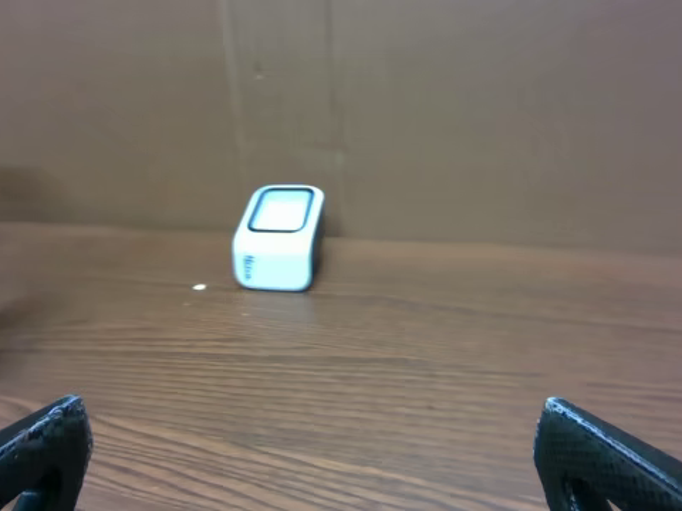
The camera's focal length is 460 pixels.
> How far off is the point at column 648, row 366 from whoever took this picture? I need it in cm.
Approximately 38.9 centimetres.
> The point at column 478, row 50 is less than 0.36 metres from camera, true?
no
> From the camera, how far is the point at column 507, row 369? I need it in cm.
Maybe 39.2 centimetres.
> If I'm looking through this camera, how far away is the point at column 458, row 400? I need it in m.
I'd estimate 0.361 metres.
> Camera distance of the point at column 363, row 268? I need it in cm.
The depth is 56.9 centimetres.
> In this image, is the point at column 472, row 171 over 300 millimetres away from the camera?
yes
